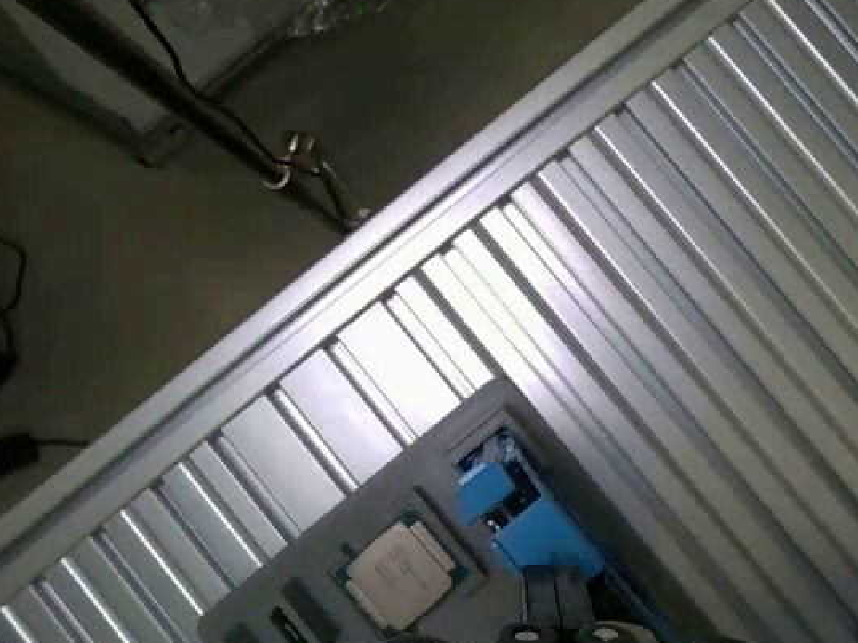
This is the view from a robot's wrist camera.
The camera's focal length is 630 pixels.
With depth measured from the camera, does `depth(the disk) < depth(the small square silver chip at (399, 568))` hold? yes
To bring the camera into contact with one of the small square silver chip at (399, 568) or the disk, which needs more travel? the small square silver chip
